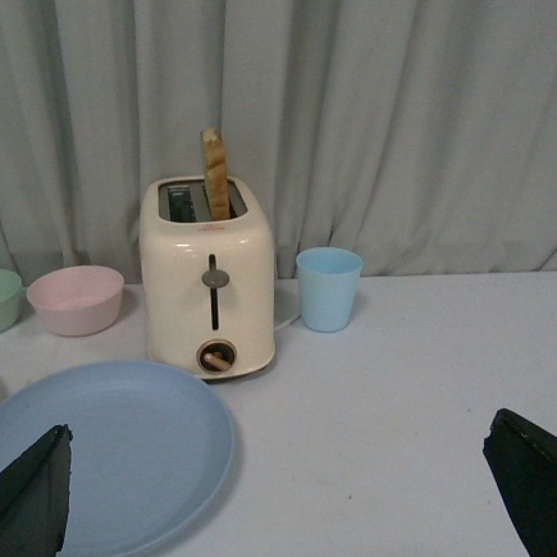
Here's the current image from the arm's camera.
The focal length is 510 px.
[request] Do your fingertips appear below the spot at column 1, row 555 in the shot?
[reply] No
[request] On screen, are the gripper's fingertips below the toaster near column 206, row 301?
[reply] Yes
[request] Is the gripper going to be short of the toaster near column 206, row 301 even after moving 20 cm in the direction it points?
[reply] Yes
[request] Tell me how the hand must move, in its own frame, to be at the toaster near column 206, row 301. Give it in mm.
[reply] 19 left, 159 down and 341 forward
